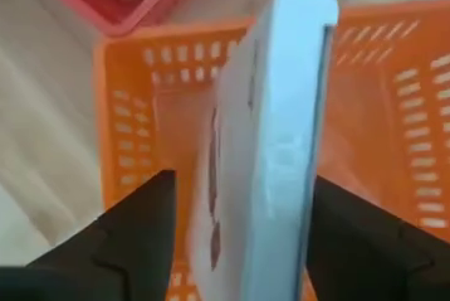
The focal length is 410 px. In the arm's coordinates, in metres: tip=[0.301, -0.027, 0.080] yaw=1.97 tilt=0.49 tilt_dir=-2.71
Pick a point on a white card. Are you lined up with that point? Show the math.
White card: pixel (265, 139)
Spot straight below the gripper: (237, 185)
Gap right in the image ~ 0.003 m
Gap up in the image ~ 0.011 m
Image right, in the arm's axes = (cos(yaw), sin(yaw)) = (cos(1.97), sin(1.97)) = (-0.389, 0.921)
Image up, in the arm's axes = (-sin(yaw), cos(yaw)) = (-0.921, -0.389)
Move = gap right * image right + gap up * image up = 0.003 * (-0.389, 0.921) + 0.011 * (-0.921, -0.389) = (-0.011, -0.002) m
New position = tip + move = (0.301, -0.027) + (-0.011, -0.002) = (0.290, -0.029) m
Distance to move = sqrt((-0.011)**2 + (-0.002)**2) = 0.011 m
Lined up (within 0.02 m)? 0.011 < 0.02, so yes
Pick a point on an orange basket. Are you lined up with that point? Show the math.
Orange basket: pixel (422, 125)
Spot straight below the gripper: (237, 185)
Gap right in the image ~ 0.094 m
Gap up in the image ~ 0.025 m
Image right, in the arm's axes = (cos(yaw), sin(yaw)) = (cos(1.97), sin(1.97)) = (-0.389, 0.921)
Image up, in the arm's axes = (-sin(yaw), cos(yaw)) = (-0.921, -0.389)
Move = gap right * image right + gap up * image up = 0.094 * (-0.389, 0.921) + 0.025 * (-0.921, -0.389) = (-0.060, 0.077) m
New position = tip + move = (0.301, -0.027) + (-0.060, 0.077) = (0.241, 0.050) m
Distance to move = sqrt((-0.060)**2 + 0.077**2) = 0.098 m
Lined up (within 0.02 m)? 0.098 >= 0.02, so no
